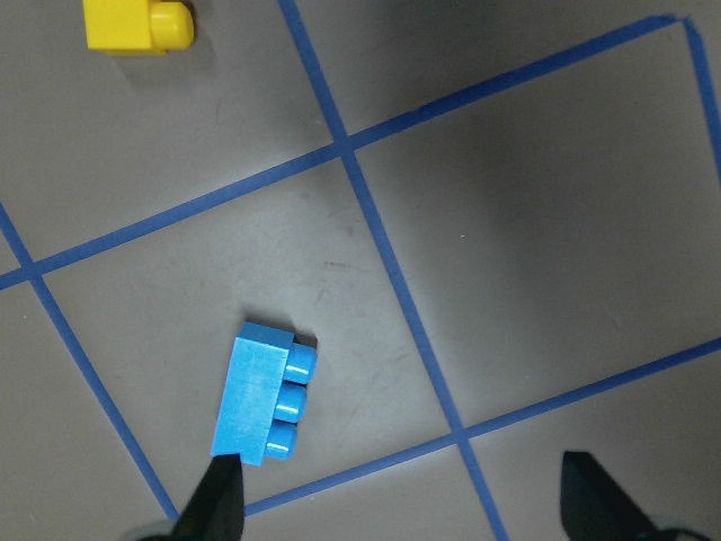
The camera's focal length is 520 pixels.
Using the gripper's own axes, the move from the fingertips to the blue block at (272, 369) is 0.07 m left, 0.03 m down and 0.19 m forward.
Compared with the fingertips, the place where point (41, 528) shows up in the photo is lower.
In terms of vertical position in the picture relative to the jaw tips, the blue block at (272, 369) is further up.
